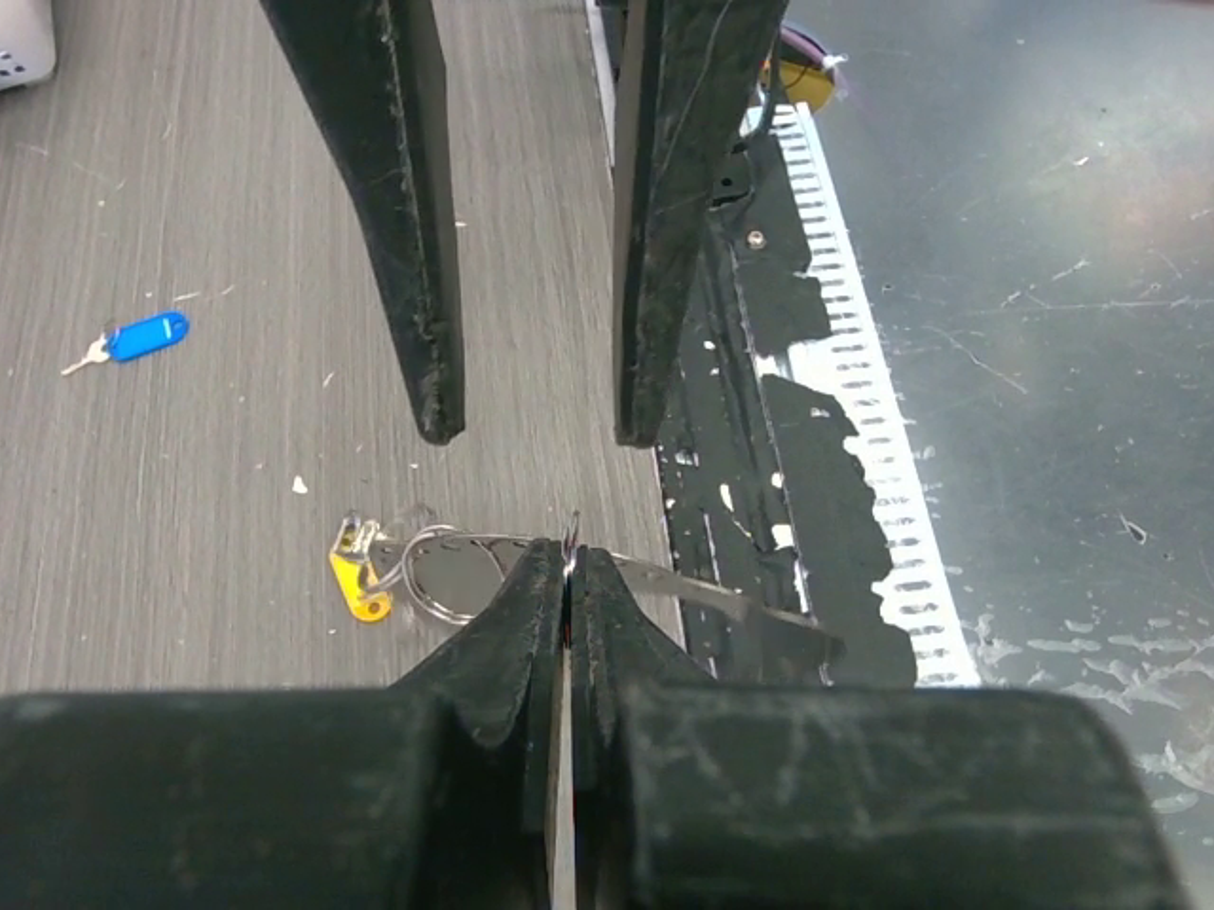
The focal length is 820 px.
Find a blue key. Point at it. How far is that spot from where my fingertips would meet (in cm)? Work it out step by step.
Where the fingertips would meet: at (562, 558), depth ≈ 14.9 cm
Blue key: at (154, 332), depth ≈ 48.4 cm
Ahead = object depth - fingertip depth = 48.4 - 14.9 = 33.5 cm
Right of the fingertips ≈ -24.8 cm
Down from the fingertips ≈ -9.4 cm
Total distance = √(ahead² + right² + down²) = √(33.5² + (-24.8)² + (-9.4)²) = 42.7 cm
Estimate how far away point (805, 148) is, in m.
0.498
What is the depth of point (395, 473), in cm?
43.8
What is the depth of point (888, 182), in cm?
48.3
